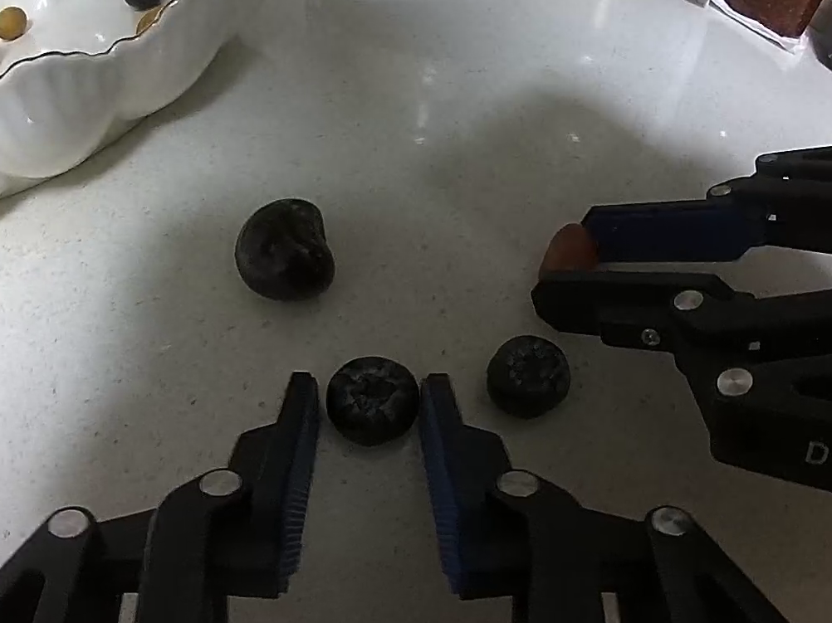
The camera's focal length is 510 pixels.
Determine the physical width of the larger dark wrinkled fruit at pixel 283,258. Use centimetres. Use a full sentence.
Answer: The physical width of the larger dark wrinkled fruit at pixel 283,258 comes out to 2.5 centimeters.
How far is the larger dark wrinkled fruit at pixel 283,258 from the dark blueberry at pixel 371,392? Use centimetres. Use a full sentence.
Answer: The straight-line distance between the larger dark wrinkled fruit at pixel 283,258 and the dark blueberry at pixel 371,392 is 4.2 centimeters.
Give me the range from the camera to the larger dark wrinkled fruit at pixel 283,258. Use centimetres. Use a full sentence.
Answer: Along the camera's viewing axis, the larger dark wrinkled fruit at pixel 283,258 is 13.3 centimeters out.
